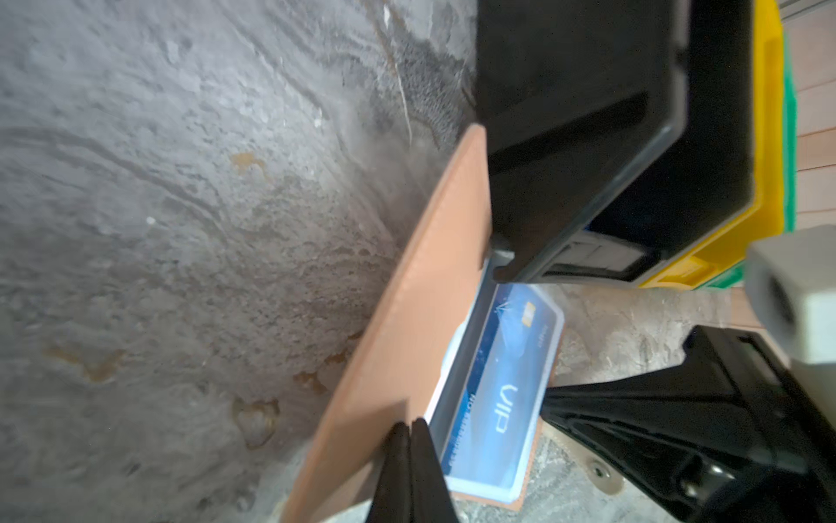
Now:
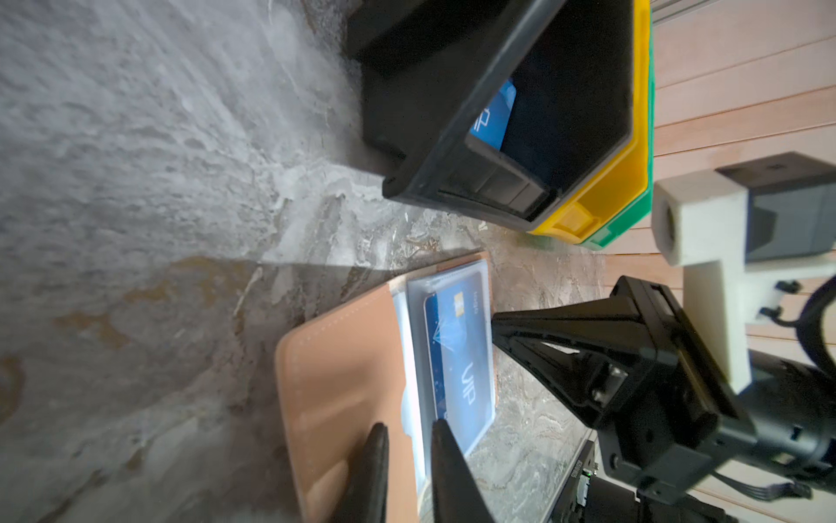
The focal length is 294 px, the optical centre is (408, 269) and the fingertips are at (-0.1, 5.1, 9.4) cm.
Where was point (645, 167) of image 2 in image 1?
[781, 211]
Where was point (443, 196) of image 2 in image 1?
[542, 279]
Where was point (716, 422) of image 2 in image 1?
out of view
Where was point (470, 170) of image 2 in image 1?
[570, 252]
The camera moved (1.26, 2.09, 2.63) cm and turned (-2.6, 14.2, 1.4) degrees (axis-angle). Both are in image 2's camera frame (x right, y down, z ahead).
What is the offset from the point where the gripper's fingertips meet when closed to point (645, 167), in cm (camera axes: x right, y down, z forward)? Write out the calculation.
Match in image 1: (781, 211)
Lens distortion: small, but non-square pixels can throw off triangulation
Depth by eye ≈ 23.3 cm
Right of the camera ≈ 18.9 cm
Down from the camera ≈ -7.6 cm
From the fingertips = (right, down, depth) - fingertips = (18.9, -7.6, 23.3) - (-0.1, 5.1, 9.4) = (19.0, -12.7, 13.9) cm
Would closing now pinch that exact spot? no
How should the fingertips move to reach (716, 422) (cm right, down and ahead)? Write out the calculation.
Match in image 1: out of view, so can't triangulate
Depth by eye ≈ 12.0 cm
Right of the camera ≈ 12.7 cm
Down from the camera ≈ 5.9 cm
From the fingertips = (right, down, depth) - fingertips = (12.7, 5.9, 12.0) - (-0.1, 5.1, 9.4) = (12.8, 0.8, 2.6) cm
Would closing now pinch that exact spot? no
